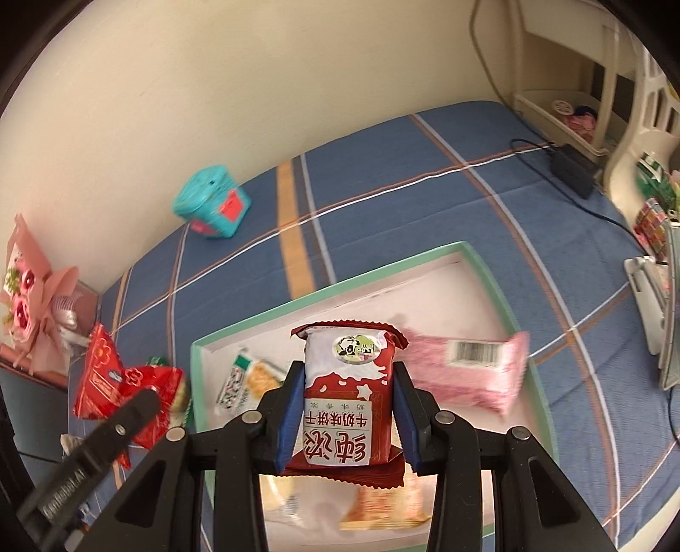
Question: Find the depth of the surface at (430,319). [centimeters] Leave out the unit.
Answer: 21.4

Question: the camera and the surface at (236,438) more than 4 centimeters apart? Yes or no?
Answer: Yes

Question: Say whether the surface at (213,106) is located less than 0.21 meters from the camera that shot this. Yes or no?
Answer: No

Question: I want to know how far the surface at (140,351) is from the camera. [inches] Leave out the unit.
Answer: 12.4

